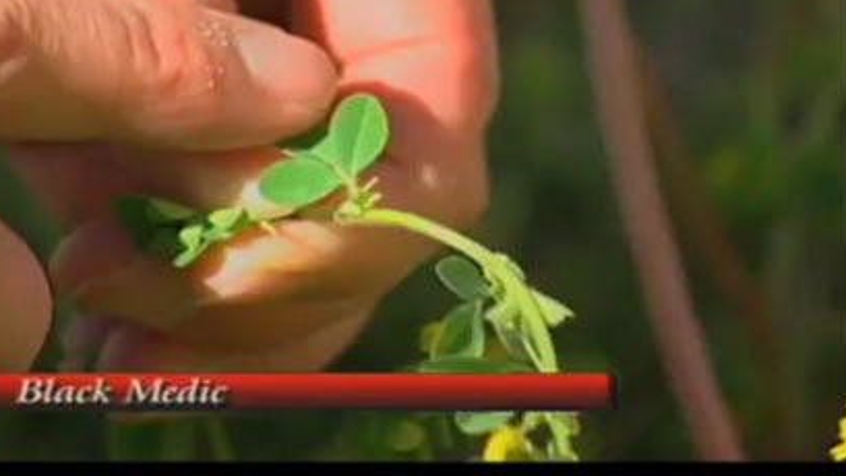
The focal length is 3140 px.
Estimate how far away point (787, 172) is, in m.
0.503
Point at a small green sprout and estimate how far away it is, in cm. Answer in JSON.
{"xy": [458, 272], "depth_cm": 36.1}
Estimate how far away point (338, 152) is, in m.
0.365
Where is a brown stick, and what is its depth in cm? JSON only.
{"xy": [640, 152], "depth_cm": 46.3}
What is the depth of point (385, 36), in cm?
39.9
